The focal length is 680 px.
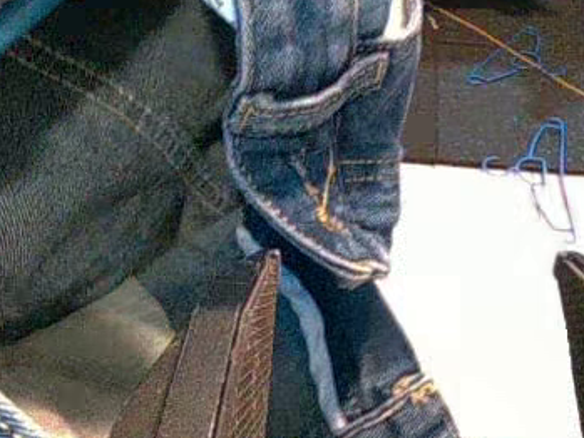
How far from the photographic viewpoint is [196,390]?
7.9 centimetres

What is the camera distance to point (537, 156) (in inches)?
42.88

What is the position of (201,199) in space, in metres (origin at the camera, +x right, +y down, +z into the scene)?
(-0.029, -0.006, 0.221)

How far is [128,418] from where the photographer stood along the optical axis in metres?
0.082

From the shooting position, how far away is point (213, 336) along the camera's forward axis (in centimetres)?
8.6

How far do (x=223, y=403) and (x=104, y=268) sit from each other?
139 mm

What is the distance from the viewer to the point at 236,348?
8.4 centimetres

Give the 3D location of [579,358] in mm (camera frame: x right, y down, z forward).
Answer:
(43, 21, 99)

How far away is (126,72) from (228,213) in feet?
0.193

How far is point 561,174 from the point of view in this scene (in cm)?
106.0

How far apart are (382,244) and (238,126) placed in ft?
0.266

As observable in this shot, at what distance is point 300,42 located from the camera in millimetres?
177

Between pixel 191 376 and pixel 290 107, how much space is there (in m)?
0.116

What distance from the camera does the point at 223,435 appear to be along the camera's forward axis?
0.243ft

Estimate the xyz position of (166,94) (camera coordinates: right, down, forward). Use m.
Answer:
(-0.036, -0.036, 0.197)

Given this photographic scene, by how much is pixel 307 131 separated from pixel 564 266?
10.4cm

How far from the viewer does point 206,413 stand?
0.248 ft
